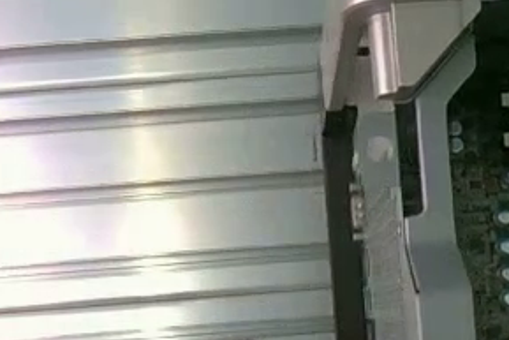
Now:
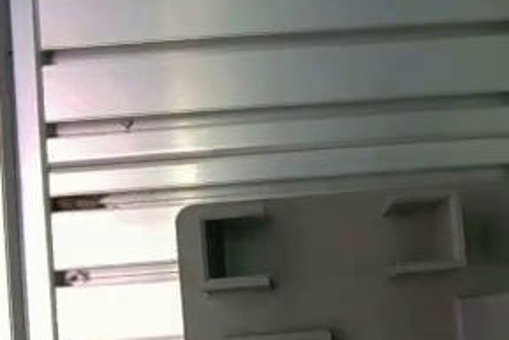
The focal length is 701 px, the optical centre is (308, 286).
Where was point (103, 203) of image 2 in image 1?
out of view
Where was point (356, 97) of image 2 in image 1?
[39, 261]
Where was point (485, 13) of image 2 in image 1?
[171, 173]
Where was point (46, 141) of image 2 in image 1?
out of view
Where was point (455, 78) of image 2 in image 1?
[139, 240]
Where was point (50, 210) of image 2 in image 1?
out of view
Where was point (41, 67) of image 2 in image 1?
out of view
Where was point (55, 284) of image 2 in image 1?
out of view
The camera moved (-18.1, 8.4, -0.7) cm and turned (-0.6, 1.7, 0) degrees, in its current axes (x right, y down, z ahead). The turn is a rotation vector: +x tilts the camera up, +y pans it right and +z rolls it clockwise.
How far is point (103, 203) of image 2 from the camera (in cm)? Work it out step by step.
Same point in image 1: out of view, so can't triangulate
Depth ≈ 37.5 cm
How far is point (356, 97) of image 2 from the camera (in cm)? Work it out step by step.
Same point in image 1: (39, 261)
Lens distortion: small
With the camera's turn undone = (39, 261) rotated by (0.6, -1.7, 0) degrees = (15, 253)
Parallax in x = 15 - 356 = -341 px
Pixels from centre = 15 - 308 = -293 px
Depth = (focal length · move right - pixels from centre · move ahead) / parallax = (701 · (-18.1) - (-293) · (-0.7)) / (-341) = (-12688.1 - 205.1) / (-341) = -12893.2 / (-341) = 37.8 cm
